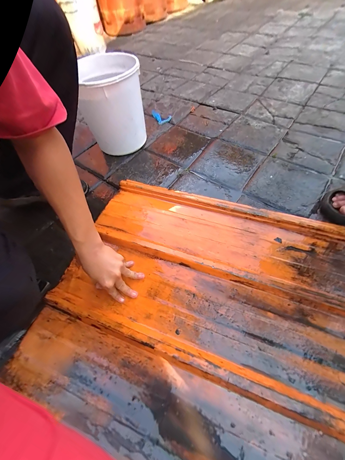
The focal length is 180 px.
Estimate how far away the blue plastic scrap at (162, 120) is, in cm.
86.7
